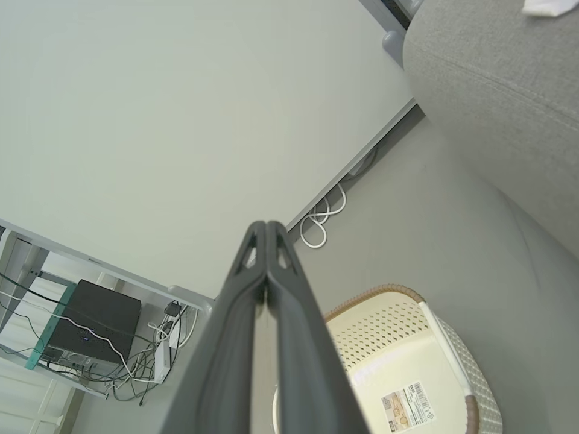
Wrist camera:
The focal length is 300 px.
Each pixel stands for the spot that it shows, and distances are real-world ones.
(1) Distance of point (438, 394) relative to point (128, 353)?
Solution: 190.5 centimeters
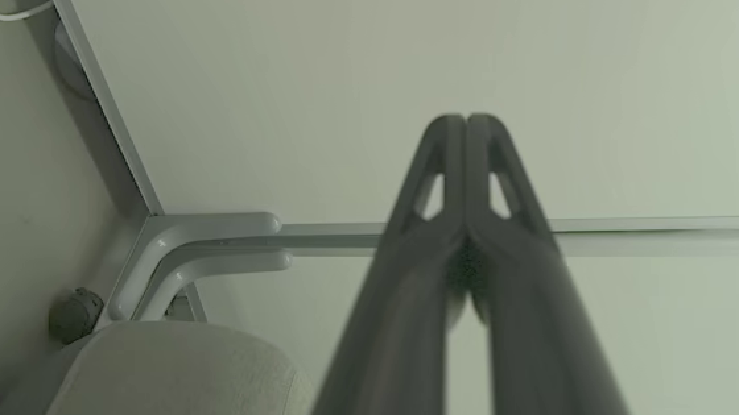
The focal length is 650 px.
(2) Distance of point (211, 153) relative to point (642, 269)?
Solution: 62.3 centimeters
